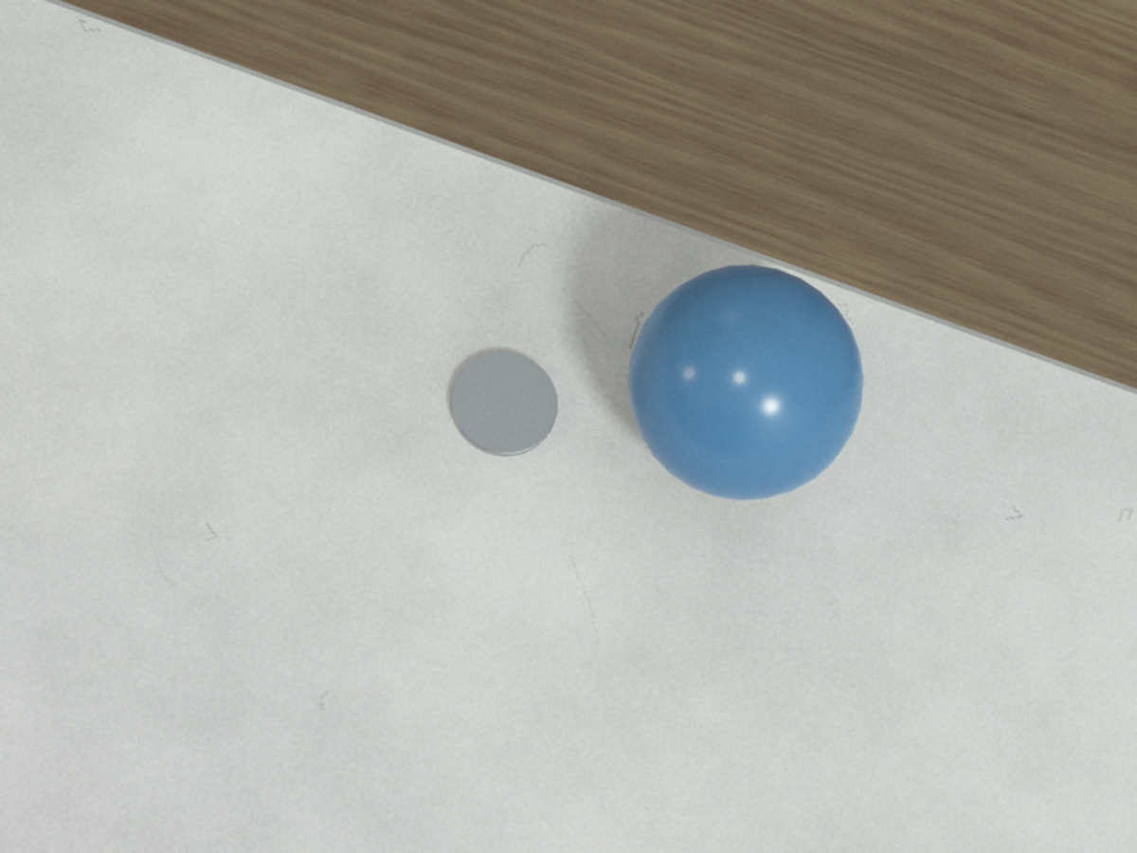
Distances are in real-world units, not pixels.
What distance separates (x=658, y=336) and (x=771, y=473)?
3.2 centimetres

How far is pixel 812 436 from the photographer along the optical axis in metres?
0.515

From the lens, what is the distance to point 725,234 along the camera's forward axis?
4.720ft

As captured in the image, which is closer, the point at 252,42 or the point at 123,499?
the point at 123,499

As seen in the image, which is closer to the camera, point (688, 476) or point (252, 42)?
point (688, 476)

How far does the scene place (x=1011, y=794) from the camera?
536mm

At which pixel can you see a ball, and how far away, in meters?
(746, 382), 0.510 meters

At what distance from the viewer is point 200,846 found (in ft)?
1.684

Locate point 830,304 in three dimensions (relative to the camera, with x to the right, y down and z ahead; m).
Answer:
(0.047, -0.022, 0.524)

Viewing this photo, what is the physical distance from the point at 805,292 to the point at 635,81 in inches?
37.35

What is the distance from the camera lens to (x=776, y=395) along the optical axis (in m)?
0.510

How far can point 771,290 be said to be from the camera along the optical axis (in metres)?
0.517

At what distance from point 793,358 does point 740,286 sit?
0.056ft

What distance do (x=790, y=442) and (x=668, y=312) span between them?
0.032 m

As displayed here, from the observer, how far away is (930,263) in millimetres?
1449

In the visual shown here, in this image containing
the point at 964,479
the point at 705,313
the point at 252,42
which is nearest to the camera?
the point at 705,313

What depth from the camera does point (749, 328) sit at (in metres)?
0.512

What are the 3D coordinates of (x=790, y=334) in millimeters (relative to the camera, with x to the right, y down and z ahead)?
(39, -16, 512)
